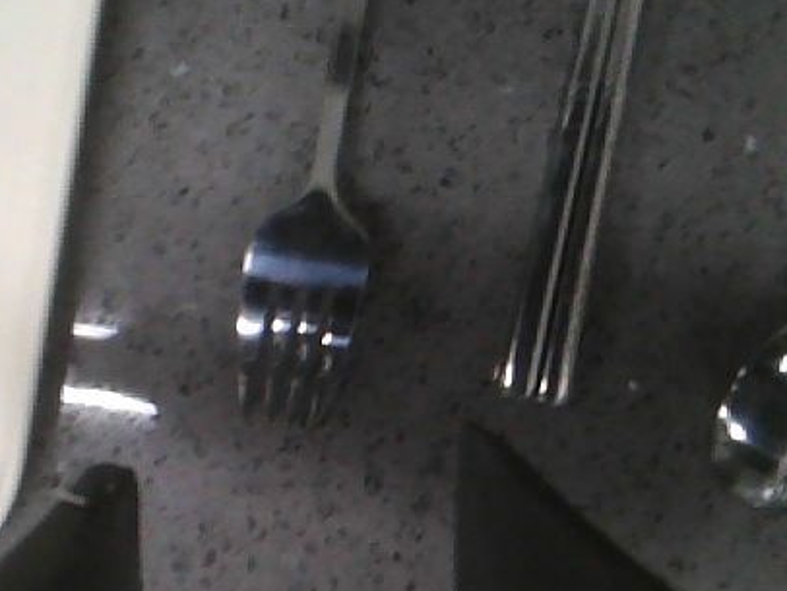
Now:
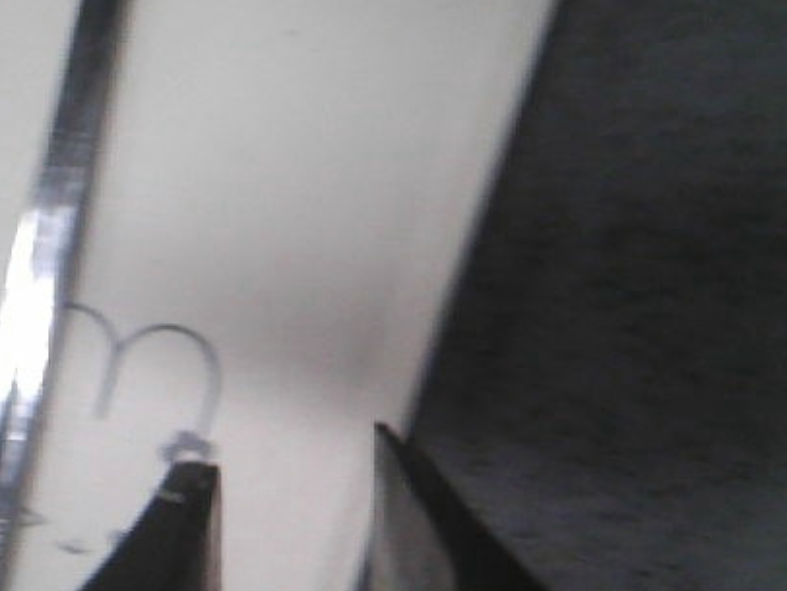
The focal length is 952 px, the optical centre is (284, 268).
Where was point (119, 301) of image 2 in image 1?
out of view
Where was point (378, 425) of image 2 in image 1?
hidden
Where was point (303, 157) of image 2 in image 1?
out of view
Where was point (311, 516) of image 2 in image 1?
[9, 255]
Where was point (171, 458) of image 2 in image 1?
out of view
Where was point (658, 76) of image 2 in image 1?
out of view
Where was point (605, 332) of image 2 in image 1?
[288, 37]
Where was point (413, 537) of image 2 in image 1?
on the gripper
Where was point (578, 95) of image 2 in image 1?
out of view
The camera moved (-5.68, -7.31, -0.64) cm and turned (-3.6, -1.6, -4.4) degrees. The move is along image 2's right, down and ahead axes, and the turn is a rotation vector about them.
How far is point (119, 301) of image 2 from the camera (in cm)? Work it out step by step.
Same point in image 1: out of view, so can't triangulate
Estimated depth ≈ 20.1 cm
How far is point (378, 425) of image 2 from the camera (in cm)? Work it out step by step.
Same point in image 1: hidden, so can't triangulate
Estimated depth ≈ 19.9 cm
